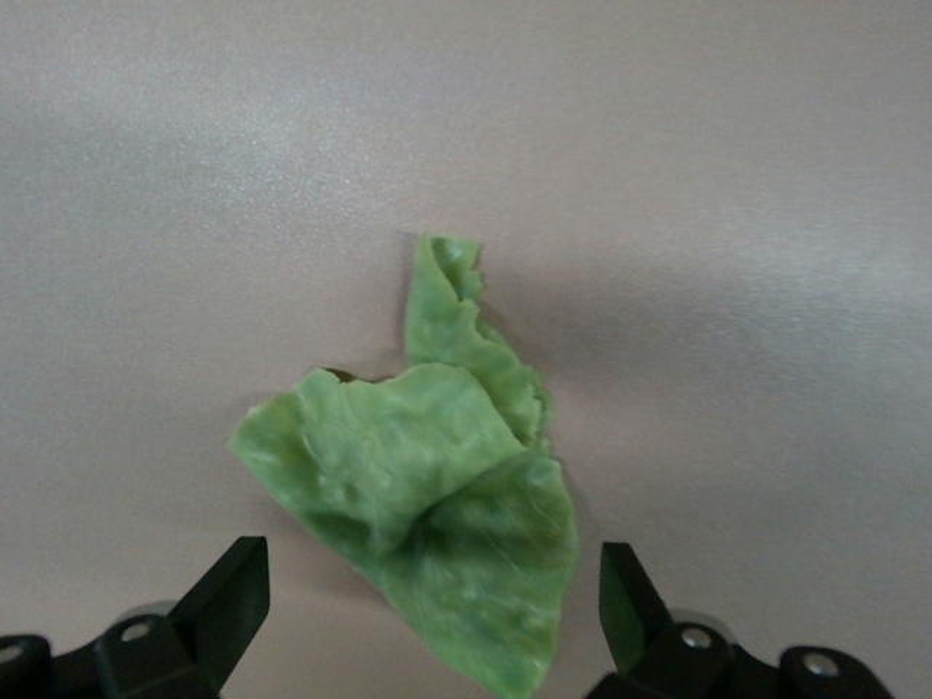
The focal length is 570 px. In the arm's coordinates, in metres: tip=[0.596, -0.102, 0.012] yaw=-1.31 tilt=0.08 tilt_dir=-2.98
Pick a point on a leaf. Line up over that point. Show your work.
Leaf: at (437, 503)
Spot straight below the gripper: (436, 559)
Gap right in the picture ~ 0.001 m
Gap up in the picture ~ 0.017 m
Picture right, in the arm's axes = (cos(yaw), sin(yaw)) = (cos(-1.31), sin(-1.31)) = (0.258, -0.966)
Picture up, in the arm's axes = (-sin(yaw), cos(yaw)) = (0.966, 0.258)
Move = gap right * picture right + gap up * picture up = 0.001 * (0.258, -0.966) + 0.017 * (0.966, 0.258) = (0.017, 0.003) m
Goal = tip + move = (0.596, -0.102) + (0.017, 0.003) = (0.613, -0.099) m
Length of the move = sqrt(0.017**2 + 0.003**2) = 0.017 m
Lined up before the move (within 0.02 m)? 0.017 < 0.02, so yes
